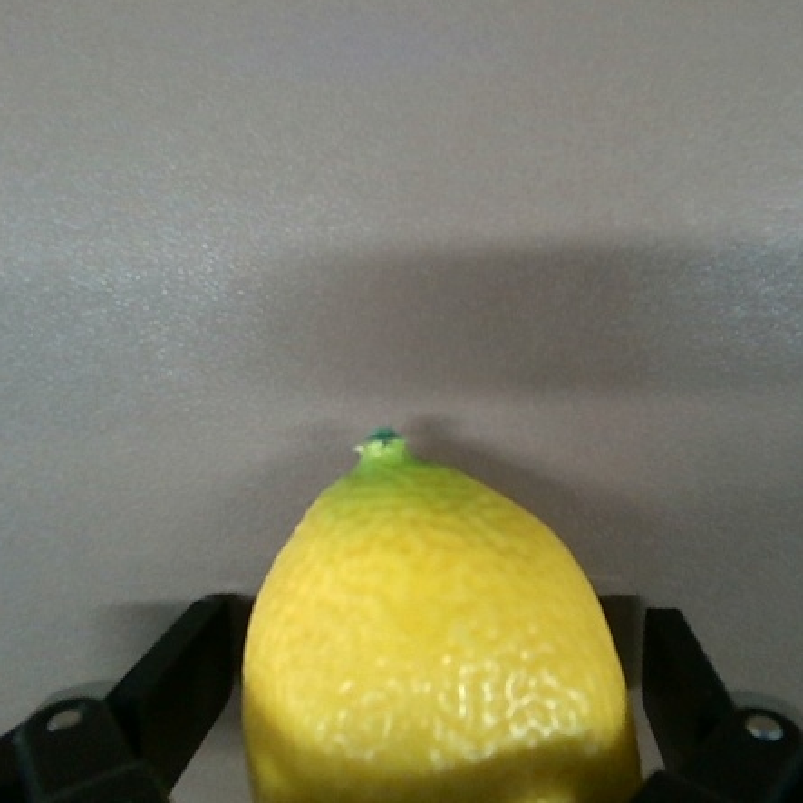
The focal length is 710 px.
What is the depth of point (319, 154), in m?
0.134
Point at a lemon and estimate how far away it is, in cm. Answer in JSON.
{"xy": [430, 658], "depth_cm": 9.5}
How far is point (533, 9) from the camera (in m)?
0.134
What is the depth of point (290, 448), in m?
0.140
